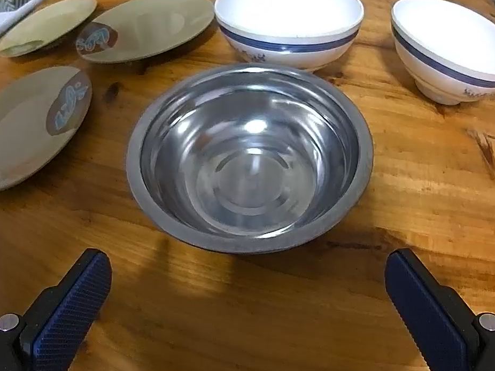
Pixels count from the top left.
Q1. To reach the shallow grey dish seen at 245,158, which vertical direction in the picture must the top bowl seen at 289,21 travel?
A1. Down

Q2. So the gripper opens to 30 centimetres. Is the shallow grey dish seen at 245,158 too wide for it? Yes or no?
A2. No

